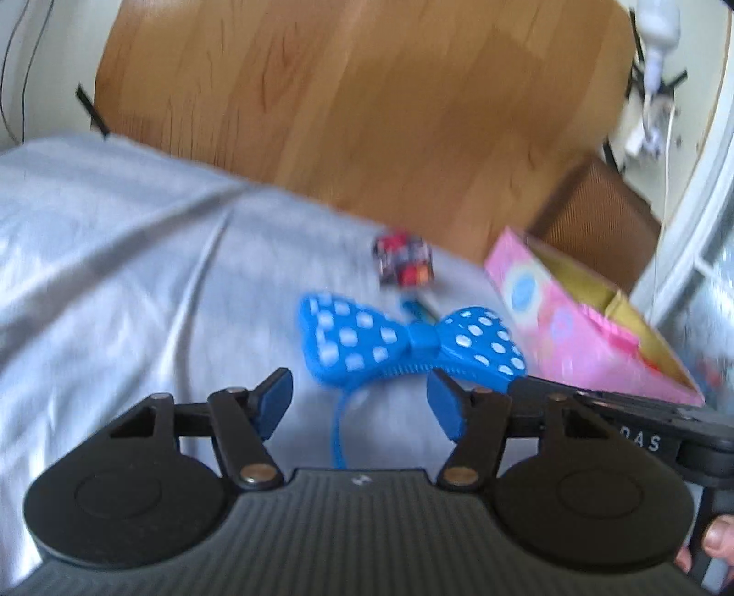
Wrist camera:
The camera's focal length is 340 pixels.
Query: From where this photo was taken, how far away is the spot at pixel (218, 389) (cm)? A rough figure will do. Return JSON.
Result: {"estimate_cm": 15}
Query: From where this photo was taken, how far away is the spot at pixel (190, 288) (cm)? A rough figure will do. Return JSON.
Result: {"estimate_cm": 20}
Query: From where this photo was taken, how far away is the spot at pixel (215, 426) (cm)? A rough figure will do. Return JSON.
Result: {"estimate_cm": 7}
